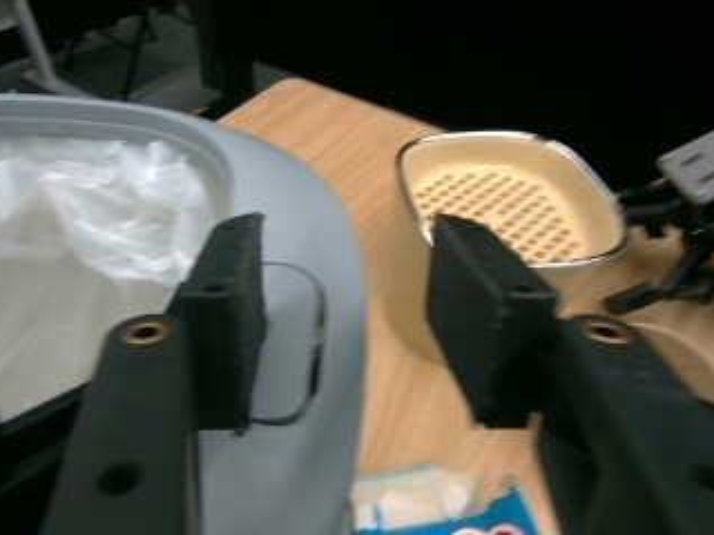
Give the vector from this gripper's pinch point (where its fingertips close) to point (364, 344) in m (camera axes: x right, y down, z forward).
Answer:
(0.002, 0.016, -0.001)

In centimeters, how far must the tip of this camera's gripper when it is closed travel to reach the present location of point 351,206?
40.6

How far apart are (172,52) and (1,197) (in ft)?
6.938

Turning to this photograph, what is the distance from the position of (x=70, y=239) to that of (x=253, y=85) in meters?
1.555

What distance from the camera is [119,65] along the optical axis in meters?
1.906

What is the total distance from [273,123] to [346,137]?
9.6cm

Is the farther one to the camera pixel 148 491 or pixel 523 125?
pixel 523 125

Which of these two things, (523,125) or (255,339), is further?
(523,125)

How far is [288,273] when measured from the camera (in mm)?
117

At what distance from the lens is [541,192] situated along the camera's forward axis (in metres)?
0.383

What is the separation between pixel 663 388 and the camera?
0.064 metres

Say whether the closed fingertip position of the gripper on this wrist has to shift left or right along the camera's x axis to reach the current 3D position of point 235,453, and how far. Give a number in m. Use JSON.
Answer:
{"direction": "left", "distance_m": 0.022}

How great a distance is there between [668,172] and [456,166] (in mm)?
166

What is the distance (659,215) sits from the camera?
0.442 meters

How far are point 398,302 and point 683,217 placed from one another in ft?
0.827

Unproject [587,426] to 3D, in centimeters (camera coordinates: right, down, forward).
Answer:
(2.9, 2.1, 6.5)

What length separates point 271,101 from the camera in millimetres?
641

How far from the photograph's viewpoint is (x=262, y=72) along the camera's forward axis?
1.631 metres

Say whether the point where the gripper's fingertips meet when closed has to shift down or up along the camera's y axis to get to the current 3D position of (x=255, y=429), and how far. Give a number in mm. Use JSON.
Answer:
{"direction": "down", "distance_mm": 29}

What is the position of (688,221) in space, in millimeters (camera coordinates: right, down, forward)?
(269, -37, 419)

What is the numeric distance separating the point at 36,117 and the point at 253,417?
5.67 inches

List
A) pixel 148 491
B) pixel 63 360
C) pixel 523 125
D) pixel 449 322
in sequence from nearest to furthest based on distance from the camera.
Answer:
pixel 148 491 < pixel 449 322 < pixel 63 360 < pixel 523 125

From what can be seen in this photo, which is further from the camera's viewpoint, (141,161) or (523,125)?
(523,125)

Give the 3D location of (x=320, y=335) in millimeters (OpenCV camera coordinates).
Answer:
(-8, 15, 108)

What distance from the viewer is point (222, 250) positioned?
0.087 metres

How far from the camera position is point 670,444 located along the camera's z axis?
0.056 m

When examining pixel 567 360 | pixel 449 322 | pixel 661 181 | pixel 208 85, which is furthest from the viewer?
pixel 208 85
